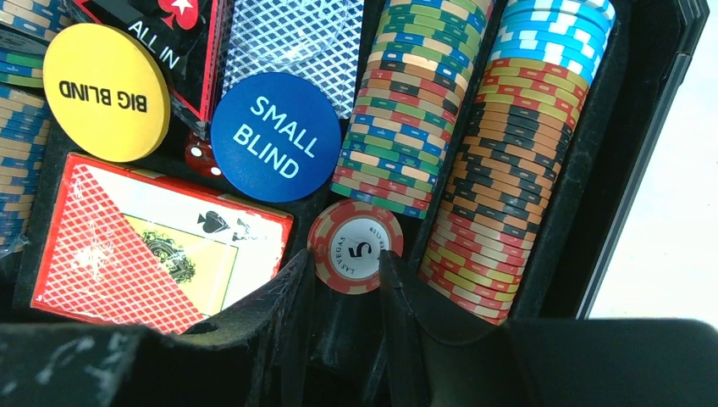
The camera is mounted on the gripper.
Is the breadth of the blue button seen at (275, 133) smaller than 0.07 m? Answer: Yes
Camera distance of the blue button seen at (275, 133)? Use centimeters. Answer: Roughly 13.8 cm
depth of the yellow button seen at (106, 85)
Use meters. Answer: Roughly 0.128 m
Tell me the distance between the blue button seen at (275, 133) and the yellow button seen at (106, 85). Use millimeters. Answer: Roughly 61 mm
